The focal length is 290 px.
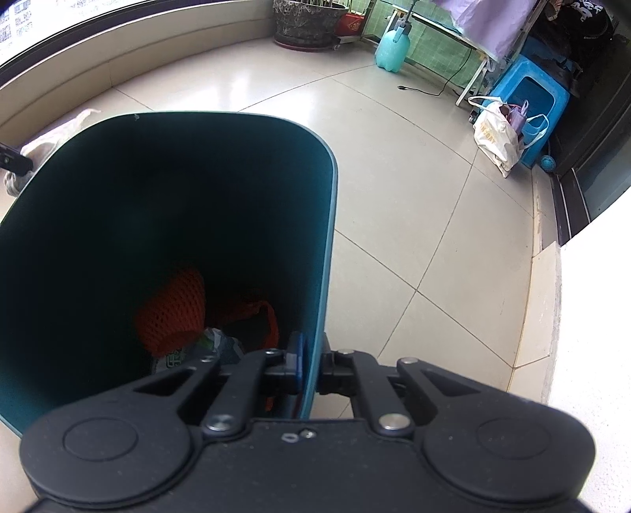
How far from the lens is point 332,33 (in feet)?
3.321

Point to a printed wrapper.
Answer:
[196,349]

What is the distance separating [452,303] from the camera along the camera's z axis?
51.1 cm

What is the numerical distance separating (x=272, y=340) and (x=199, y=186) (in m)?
0.223

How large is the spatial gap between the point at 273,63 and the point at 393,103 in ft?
1.508

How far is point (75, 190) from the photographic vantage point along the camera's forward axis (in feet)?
0.520

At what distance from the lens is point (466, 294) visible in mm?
529

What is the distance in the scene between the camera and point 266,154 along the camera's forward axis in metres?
0.181

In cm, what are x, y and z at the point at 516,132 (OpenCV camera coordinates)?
(70.0, -46.9, 74.8)

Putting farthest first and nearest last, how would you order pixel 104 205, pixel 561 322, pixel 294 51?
1. pixel 294 51
2. pixel 561 322
3. pixel 104 205

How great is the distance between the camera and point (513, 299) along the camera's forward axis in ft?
1.829

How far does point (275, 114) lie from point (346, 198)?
1.078ft

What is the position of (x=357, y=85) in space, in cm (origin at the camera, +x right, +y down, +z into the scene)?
(16.1, -66.0, 89.9)

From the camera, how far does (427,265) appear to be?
0.543 m

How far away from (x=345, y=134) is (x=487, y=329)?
57.6 centimetres

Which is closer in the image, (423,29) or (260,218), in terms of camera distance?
(260,218)

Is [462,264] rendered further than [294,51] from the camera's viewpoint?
No

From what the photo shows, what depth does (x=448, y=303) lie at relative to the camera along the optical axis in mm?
510
